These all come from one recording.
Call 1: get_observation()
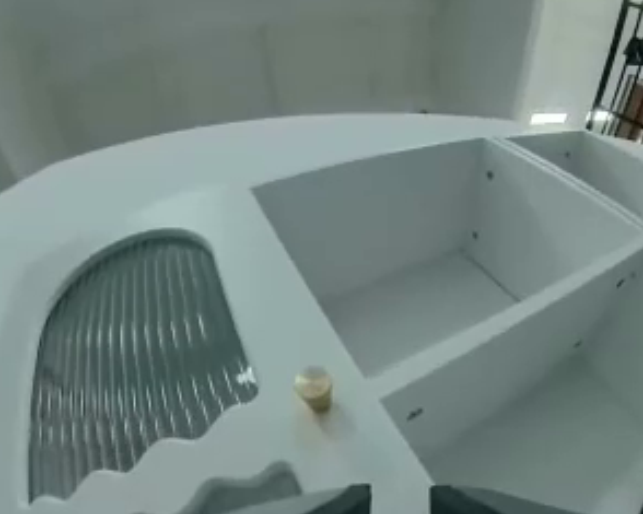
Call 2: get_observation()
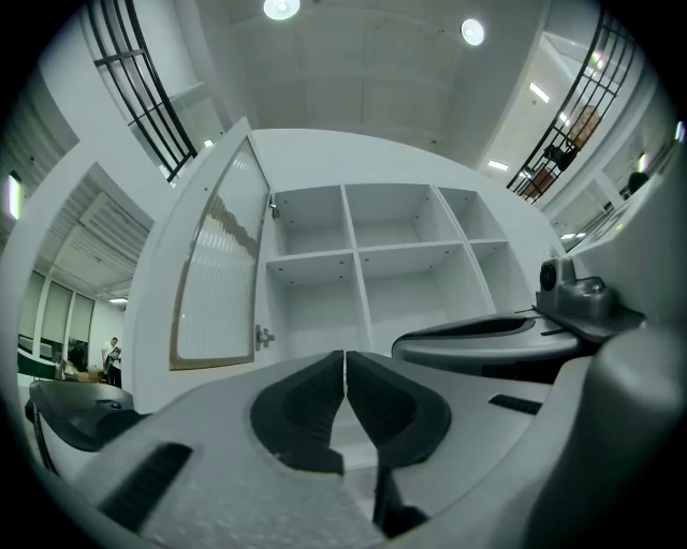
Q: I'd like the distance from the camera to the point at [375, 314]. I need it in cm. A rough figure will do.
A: 64cm
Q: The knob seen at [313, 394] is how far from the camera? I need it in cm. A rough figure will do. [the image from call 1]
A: 16cm
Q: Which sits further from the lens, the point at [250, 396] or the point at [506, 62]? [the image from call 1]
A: The point at [506, 62]
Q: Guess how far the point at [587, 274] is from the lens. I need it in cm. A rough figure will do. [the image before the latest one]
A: 25cm
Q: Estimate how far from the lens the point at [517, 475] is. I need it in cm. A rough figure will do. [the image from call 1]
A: 30cm
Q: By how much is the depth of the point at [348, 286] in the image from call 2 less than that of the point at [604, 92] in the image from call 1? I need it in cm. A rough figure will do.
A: 235cm
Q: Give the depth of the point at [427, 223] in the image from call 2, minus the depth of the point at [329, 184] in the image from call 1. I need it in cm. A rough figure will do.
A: 23cm
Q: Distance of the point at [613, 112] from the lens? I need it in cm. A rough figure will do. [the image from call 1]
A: 278cm
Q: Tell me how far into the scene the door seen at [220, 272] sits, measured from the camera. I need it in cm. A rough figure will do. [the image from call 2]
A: 26cm
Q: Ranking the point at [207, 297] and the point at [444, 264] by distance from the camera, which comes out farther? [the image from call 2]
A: The point at [444, 264]
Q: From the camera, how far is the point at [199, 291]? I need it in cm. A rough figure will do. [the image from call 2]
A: 20cm
